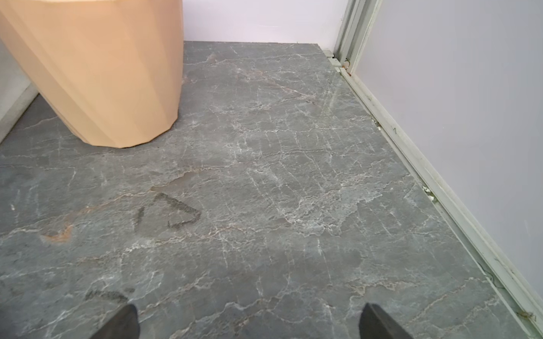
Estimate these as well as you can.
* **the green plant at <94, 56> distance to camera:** 158 millimeters.
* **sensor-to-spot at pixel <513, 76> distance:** 262 millimeters.
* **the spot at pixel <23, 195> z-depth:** 185 millimeters.
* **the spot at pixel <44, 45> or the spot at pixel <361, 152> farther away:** The spot at pixel <361, 152>.
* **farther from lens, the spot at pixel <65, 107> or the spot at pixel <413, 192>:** The spot at pixel <413, 192>.
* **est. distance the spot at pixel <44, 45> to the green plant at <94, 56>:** 26 millimeters.
